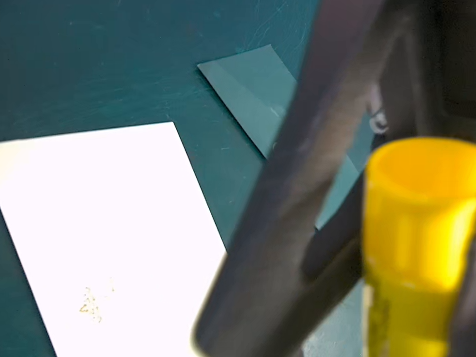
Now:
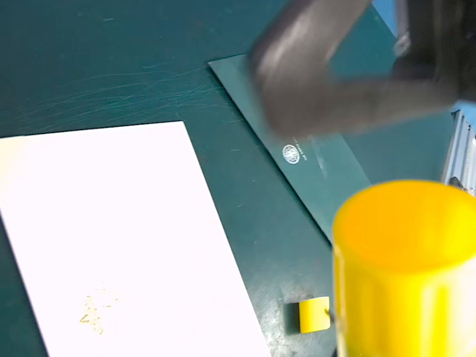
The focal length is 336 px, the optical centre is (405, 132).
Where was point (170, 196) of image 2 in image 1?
[163, 193]
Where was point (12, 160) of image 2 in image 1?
[11, 163]
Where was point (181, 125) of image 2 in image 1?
[172, 125]
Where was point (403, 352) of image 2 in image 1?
moved
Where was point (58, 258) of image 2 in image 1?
[58, 253]
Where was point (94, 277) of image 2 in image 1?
[92, 270]
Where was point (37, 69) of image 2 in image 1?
[32, 77]
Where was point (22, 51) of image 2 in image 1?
[17, 61]
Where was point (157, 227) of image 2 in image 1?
[151, 223]
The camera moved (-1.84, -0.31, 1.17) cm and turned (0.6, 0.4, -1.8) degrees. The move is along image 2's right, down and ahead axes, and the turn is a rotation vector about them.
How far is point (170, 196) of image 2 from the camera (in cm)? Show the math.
In image 1: (163, 193)
Lens distortion: small
With the camera's turn undone = (163, 193) rotated by (-0.6, -0.4, 1.8) degrees = (157, 189)
Parallax in x = 157 - 170 = -13 px
Pixels from centre = 157 - 405 = -248 px
Depth = (focal length * move right - pixels from centre * move ahead) / parallax = (336 * (-1.84) - (-248) * 1.17) / (-13) = (-618.24 - (-290.16)) / (-13) = -328.08 / (-13) = 25.2 cm
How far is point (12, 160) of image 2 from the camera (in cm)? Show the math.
In image 1: (11, 163)
Lens distortion: small
With the camera's turn undone = (11, 163) rotated by (-0.6, -0.4, 1.8) degrees = (4, 154)
Parallax in x = 4 - 12 = -8 px, too small to triangulate
Estimated depth ~ 19.4 cm
